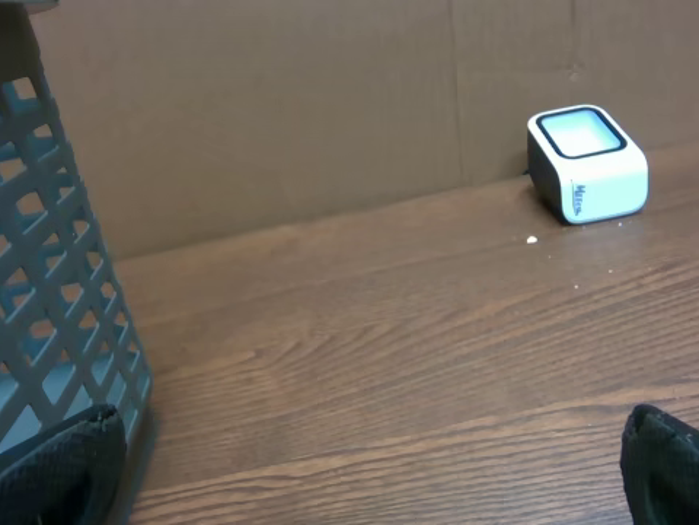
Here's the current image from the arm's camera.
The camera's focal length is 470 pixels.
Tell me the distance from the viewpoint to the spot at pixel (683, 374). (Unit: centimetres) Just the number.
29.4
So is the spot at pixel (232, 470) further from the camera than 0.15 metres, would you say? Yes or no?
Yes.
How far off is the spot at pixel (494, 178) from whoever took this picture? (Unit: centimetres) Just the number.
62.0
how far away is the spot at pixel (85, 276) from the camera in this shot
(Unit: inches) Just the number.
10.2
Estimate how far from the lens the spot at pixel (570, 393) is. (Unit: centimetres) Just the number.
30.1
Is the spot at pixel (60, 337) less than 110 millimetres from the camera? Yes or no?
No.
